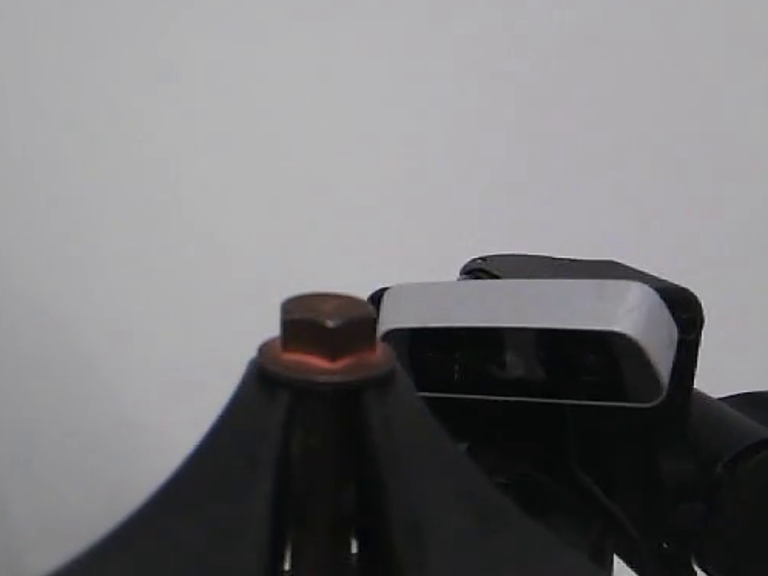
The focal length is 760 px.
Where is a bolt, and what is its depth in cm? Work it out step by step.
Location: (329, 329)
Opposite edges: (279, 326), (375, 326)
Size in pixels = 375 − 279 = 96 px
True size ≈ 1.3 cm
Depth = focal length × true size ÷ size in pixels = 760 × 1.3 ÷ 96 = 10.3 cm
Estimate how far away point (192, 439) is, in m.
0.86
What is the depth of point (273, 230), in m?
0.76
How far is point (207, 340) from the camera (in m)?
0.82
